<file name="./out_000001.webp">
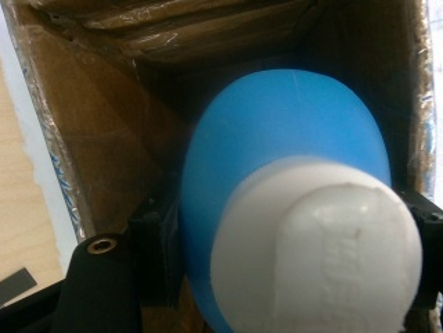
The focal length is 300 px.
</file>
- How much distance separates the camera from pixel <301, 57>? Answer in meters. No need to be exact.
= 0.20
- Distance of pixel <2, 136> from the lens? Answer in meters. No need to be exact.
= 0.28
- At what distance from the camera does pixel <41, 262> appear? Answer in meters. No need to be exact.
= 0.30
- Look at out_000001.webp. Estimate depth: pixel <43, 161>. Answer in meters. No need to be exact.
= 0.27
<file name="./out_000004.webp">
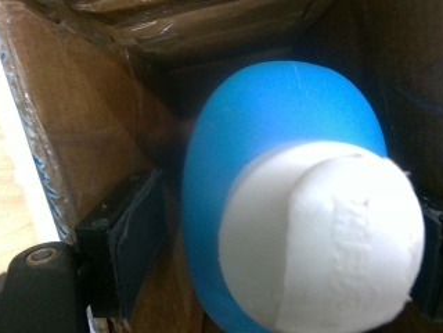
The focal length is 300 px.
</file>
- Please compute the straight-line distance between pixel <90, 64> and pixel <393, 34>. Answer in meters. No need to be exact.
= 0.10
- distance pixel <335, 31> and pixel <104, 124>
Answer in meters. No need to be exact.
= 0.10
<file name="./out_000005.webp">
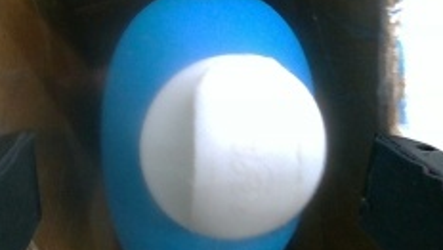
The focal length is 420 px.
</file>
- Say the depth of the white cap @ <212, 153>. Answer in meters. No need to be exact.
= 0.07
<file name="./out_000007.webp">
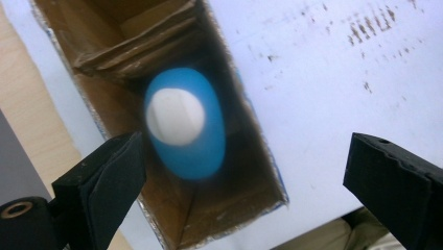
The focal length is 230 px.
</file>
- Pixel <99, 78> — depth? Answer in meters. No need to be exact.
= 0.18
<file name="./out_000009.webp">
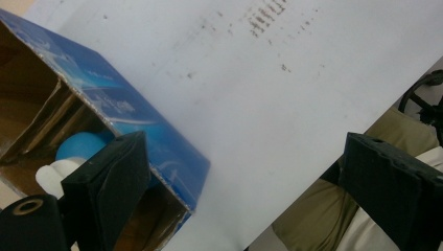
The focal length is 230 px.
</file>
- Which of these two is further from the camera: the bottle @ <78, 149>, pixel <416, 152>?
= pixel <416, 152>
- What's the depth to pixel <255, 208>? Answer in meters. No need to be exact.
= 0.36
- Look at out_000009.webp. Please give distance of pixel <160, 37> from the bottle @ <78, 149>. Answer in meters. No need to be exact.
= 0.22
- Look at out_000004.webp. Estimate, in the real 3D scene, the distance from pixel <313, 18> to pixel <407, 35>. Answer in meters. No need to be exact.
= 0.07
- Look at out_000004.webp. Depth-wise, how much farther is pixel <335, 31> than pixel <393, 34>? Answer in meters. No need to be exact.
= 0.04
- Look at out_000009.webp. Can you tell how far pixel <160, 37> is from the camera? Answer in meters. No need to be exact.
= 0.35
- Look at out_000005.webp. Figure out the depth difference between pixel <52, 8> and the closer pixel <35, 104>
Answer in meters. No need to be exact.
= 0.05
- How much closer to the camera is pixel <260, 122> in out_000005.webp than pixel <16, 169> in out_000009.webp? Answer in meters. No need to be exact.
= 0.14
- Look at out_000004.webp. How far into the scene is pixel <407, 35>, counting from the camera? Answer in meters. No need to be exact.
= 0.08
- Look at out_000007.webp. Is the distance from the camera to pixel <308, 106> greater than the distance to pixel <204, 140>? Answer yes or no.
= yes
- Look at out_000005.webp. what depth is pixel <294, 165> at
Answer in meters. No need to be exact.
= 0.07
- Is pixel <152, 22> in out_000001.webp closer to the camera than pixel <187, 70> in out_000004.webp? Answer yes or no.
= yes
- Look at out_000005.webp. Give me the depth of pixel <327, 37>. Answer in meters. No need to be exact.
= 0.13
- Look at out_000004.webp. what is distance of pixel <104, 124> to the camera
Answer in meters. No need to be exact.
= 0.10
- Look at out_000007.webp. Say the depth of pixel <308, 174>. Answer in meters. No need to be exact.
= 0.33
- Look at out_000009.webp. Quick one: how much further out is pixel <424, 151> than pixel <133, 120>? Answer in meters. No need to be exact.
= 0.23
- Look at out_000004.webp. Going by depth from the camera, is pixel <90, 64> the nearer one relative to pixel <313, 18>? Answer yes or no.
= yes
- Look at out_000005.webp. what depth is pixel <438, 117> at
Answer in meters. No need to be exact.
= 0.29
